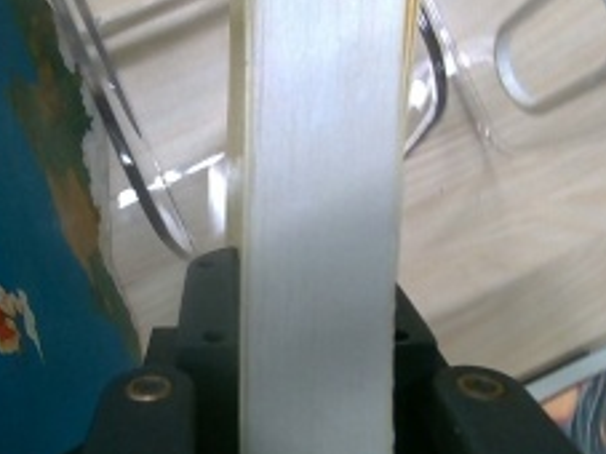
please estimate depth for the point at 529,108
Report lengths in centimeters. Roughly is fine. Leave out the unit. 31
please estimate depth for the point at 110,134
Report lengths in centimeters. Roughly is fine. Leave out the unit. 27
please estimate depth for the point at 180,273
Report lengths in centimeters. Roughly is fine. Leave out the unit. 27
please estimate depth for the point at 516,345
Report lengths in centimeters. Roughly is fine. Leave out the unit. 31
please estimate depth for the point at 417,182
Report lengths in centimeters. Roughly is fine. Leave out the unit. 30
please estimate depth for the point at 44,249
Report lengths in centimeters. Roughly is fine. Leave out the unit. 18
